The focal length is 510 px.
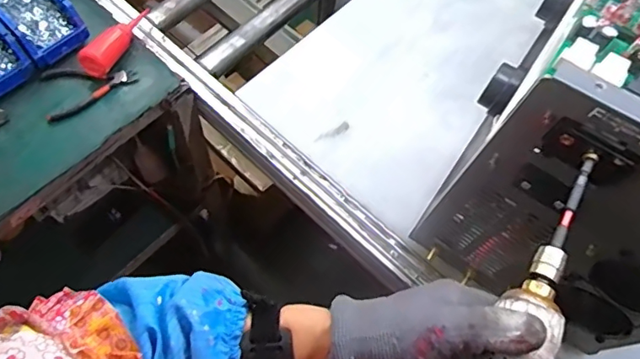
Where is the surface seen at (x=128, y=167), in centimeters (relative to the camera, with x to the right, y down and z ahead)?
(-45.4, -2.9, 117.0)

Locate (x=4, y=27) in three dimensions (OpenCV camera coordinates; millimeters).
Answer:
(-491, -237, 741)

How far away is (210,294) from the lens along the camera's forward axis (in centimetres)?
37.8

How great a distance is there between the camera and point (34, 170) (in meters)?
0.706

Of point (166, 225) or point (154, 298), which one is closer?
point (154, 298)

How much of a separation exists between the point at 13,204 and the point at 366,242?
50.0 cm

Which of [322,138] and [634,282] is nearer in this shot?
[634,282]

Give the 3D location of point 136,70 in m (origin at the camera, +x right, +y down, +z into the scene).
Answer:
(-0.299, -0.178, 0.799)

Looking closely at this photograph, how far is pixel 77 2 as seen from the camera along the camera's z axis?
0.877m

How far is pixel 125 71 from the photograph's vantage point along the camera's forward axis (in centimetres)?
79.1

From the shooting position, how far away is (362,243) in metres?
0.754

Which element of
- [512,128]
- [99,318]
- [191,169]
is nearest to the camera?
[99,318]

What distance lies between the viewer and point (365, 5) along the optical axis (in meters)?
0.909

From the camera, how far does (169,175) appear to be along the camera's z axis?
3.836 ft

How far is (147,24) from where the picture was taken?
2.859ft

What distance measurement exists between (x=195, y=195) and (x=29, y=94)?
46.2 cm

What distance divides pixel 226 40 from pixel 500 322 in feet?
2.332

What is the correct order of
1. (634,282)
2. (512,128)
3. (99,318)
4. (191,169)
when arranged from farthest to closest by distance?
(191,169), (634,282), (512,128), (99,318)

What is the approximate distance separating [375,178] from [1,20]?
0.631 m

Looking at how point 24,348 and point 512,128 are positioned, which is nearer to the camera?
point 24,348

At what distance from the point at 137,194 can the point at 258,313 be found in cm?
89.5

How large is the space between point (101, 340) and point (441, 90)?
2.225ft

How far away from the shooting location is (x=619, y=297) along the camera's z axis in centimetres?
53.5
